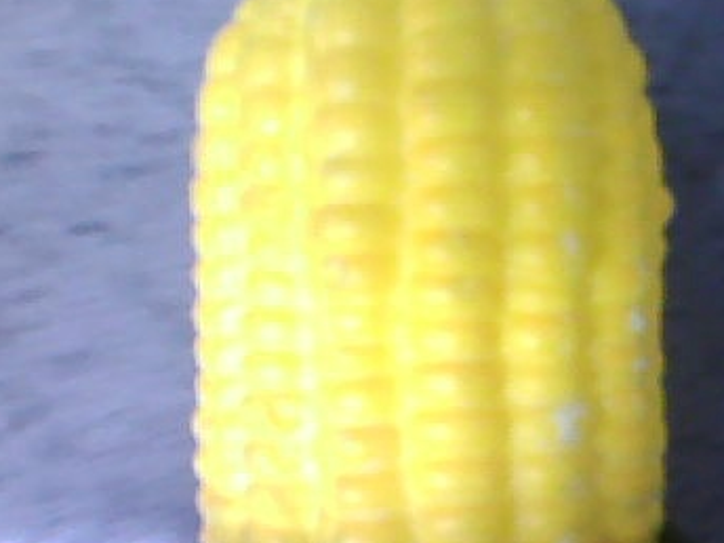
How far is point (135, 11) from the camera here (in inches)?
6.19

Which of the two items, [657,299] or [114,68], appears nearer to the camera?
[657,299]

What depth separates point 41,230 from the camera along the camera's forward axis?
6.20 inches

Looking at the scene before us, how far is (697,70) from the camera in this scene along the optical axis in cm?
14.5

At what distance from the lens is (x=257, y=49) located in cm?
9.5

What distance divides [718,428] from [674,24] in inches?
2.25

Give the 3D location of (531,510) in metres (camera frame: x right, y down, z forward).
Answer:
(0.014, 0.020, 0.084)

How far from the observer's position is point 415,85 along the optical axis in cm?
8.8

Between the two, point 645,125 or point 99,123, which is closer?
point 645,125

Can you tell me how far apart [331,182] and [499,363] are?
0.067 feet

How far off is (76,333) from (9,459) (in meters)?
0.021

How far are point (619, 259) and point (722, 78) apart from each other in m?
0.068

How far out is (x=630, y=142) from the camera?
0.093m

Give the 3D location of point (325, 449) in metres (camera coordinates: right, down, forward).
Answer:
(-0.003, 0.015, 0.085)

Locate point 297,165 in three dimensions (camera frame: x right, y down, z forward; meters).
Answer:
(-0.005, -0.009, 0.089)

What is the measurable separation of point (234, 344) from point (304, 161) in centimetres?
1.7

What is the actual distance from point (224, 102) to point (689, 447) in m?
0.085

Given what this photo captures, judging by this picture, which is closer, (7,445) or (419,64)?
(419,64)

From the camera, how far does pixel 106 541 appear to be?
0.154 m

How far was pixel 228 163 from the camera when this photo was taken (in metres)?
0.095

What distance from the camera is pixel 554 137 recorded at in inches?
3.45
